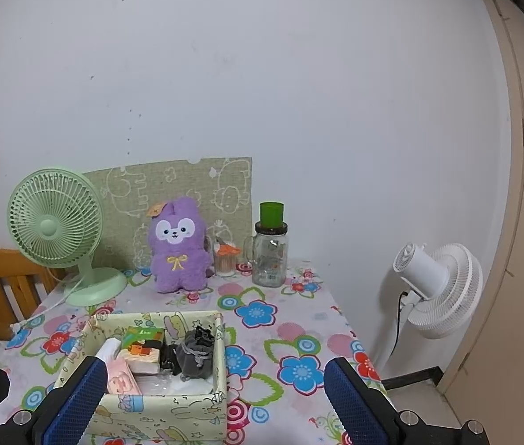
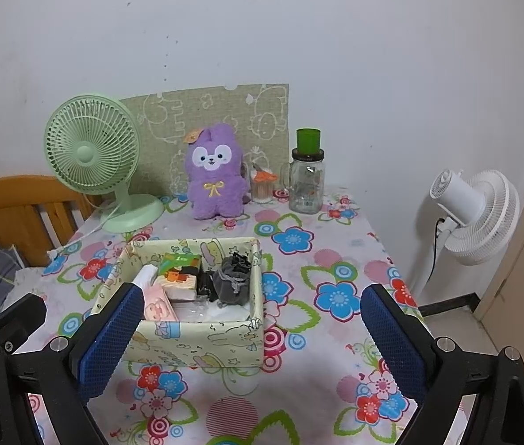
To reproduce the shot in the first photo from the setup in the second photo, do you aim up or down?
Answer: Up
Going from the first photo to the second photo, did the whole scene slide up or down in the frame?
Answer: Up
